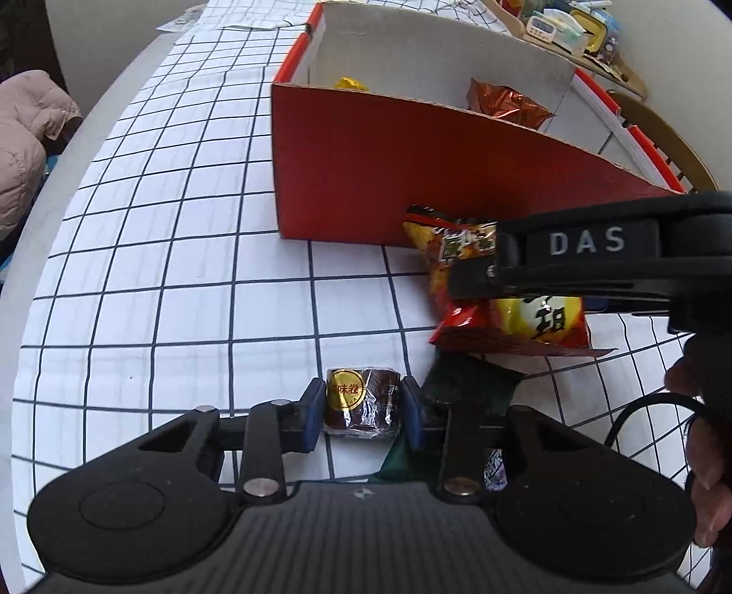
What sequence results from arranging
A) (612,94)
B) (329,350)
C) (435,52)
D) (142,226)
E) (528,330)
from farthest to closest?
(612,94) → (435,52) → (142,226) → (329,350) → (528,330)

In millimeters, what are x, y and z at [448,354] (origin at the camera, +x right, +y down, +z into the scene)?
(46, 27, 178)

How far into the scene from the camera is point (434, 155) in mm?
152

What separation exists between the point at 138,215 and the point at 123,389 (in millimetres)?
133

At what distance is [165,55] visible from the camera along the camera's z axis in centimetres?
36.9

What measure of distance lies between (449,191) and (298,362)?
12.2 cm

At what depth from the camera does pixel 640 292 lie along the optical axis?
0.254 feet

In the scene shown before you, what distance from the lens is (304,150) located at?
0.152m

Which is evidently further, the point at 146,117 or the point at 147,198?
the point at 146,117

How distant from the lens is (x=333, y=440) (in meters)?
0.162

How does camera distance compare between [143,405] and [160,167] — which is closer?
[143,405]

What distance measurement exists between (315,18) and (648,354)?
38.7 centimetres

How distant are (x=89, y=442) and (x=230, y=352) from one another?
4.16 inches

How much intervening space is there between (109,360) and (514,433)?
20.6cm

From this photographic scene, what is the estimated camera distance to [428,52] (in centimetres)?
26.9

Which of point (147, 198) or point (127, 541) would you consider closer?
point (127, 541)

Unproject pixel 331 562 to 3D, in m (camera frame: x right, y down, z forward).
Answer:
(-0.005, 0.039, 0.041)

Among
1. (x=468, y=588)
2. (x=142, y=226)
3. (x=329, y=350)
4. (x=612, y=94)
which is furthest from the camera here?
(x=612, y=94)

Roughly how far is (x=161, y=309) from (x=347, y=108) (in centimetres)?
15.3

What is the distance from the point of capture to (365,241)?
0.722ft

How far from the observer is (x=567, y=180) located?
155 millimetres

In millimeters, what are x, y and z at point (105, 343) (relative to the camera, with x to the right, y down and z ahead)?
(-156, 24, 164)

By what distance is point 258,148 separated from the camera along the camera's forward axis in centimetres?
26.0
